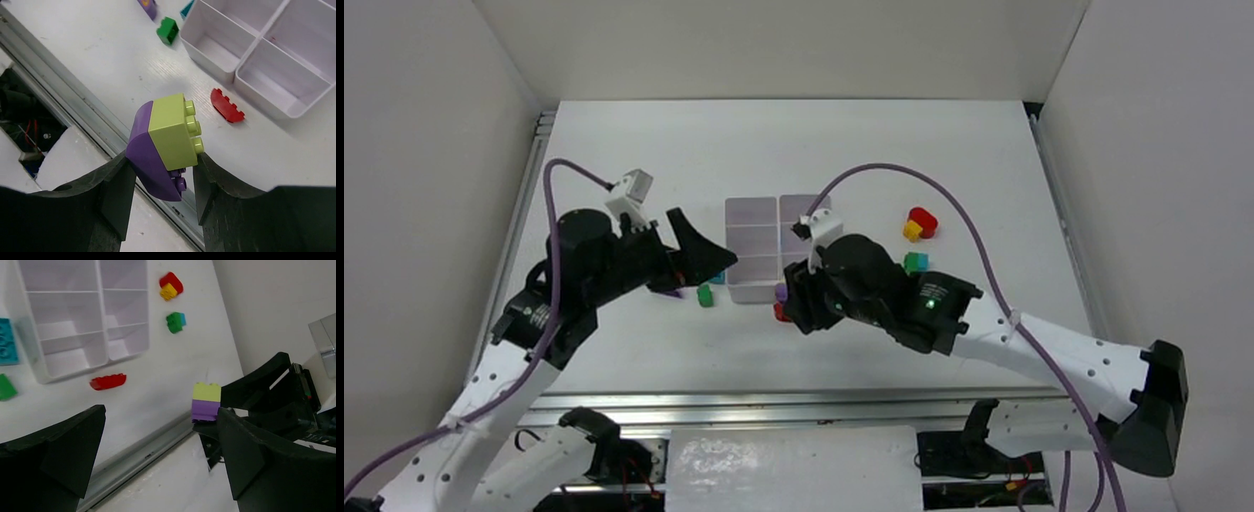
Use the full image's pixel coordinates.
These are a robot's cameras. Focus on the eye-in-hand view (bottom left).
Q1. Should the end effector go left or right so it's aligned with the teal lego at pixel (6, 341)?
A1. left

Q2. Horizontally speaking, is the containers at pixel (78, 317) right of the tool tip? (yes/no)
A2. no

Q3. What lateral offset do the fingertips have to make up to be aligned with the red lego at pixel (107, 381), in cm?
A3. 10.4 cm left

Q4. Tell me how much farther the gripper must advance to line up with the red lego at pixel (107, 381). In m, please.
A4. ~0.162 m

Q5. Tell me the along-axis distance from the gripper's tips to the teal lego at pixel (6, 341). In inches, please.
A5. ~5.8 in

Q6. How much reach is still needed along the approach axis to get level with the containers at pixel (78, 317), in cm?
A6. ~22.9 cm

